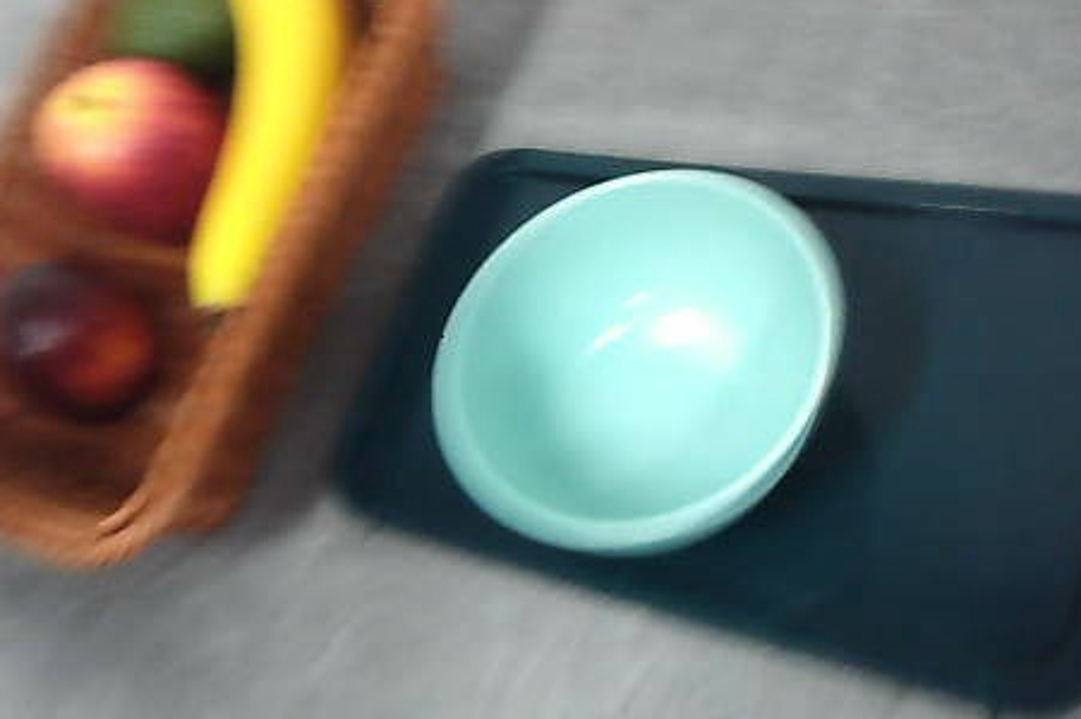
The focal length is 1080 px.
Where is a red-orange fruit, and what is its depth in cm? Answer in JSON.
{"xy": [130, 142], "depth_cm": 43.2}
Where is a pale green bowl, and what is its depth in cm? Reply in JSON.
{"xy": [641, 358], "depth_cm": 37.9}
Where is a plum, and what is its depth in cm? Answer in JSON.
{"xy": [77, 336], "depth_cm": 41.3}
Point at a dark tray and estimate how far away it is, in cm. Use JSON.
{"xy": [1007, 413], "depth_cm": 32.6}
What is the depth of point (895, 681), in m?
0.313
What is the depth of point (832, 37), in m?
0.403
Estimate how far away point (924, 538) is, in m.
0.322
